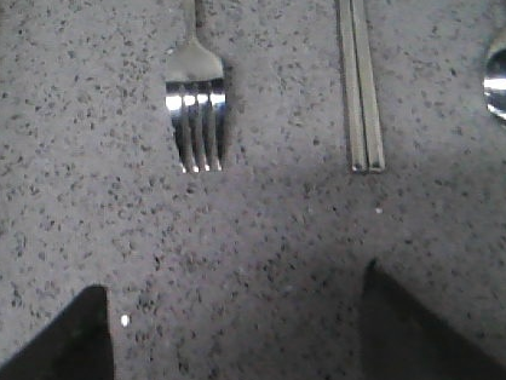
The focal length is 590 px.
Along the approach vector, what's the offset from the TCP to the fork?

Around 5.6 inches.

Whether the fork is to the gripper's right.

No.

